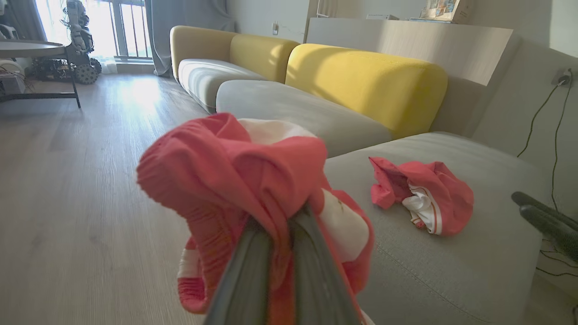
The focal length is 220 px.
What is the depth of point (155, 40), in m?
2.79
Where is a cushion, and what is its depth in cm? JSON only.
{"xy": [255, 99], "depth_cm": 122.4}
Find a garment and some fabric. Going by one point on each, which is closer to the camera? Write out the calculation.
Garment: at (416, 184), depth ≈ 43.8 cm
Fabric: at (386, 86), depth ≈ 113.4 cm
Depths: 43.8 < 113.4
Closer: garment
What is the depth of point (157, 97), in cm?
214.6
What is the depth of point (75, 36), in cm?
215.4
